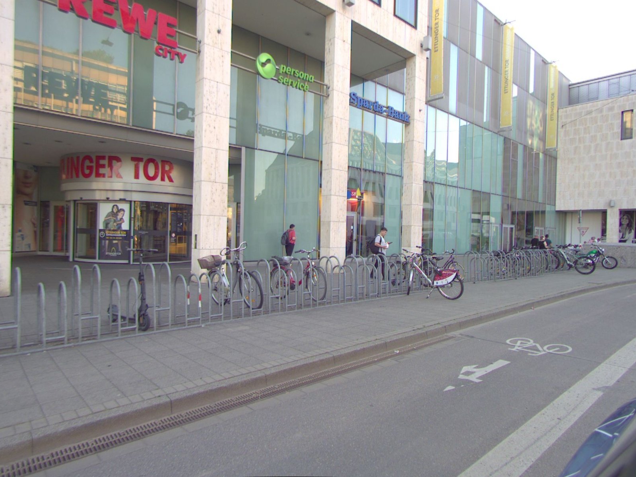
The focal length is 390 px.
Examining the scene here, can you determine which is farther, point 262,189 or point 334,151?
point 262,189

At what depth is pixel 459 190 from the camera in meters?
27.1

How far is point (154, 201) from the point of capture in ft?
50.6

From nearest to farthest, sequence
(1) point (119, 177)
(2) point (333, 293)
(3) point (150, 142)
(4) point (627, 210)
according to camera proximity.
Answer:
(2) point (333, 293) → (3) point (150, 142) → (1) point (119, 177) → (4) point (627, 210)

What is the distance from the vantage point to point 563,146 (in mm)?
40461

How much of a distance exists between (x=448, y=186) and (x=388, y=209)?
6.47 metres

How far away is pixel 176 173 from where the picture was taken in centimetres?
1552

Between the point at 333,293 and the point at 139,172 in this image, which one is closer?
the point at 333,293

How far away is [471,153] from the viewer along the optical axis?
28.3 meters

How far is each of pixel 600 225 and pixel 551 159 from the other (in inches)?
311

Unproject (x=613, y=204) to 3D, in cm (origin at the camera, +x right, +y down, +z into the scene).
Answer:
(2663, -294, 3768)

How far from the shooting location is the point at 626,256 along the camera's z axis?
75.0 feet

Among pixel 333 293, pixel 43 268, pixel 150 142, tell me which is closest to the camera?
pixel 333 293

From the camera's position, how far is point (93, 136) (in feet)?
40.5

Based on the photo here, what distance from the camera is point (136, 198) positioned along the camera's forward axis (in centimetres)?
1480

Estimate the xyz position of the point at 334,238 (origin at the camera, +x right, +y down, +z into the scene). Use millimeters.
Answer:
(545, 3, 14271)

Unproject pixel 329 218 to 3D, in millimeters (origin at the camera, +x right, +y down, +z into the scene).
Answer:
(393, -715, 14223)

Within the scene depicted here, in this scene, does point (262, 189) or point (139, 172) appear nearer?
point (139, 172)

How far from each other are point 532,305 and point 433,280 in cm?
205

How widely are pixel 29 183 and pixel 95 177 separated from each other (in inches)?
243

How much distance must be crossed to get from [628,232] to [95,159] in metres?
45.5

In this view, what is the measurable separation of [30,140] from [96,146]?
2.04 meters

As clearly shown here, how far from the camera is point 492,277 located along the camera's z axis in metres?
13.5
